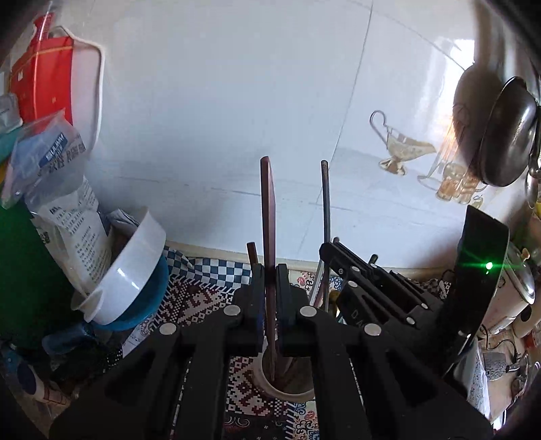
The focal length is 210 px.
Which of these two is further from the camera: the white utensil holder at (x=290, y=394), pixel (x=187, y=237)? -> Of the white utensil holder at (x=290, y=394) and pixel (x=187, y=237), the one with the larger depth is pixel (x=187, y=237).
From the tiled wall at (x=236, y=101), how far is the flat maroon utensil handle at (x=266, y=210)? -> The segment joining the tiled wall at (x=236, y=101) and the flat maroon utensil handle at (x=266, y=210) has a length of 156mm.
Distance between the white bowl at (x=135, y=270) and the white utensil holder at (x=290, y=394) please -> Going straight from the white bowl at (x=135, y=270) to the white utensil holder at (x=290, y=394) covers 213mm.
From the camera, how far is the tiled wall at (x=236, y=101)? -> The camera depth at the tiled wall at (x=236, y=101) is 213mm.
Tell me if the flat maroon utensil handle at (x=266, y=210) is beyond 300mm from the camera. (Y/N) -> N.
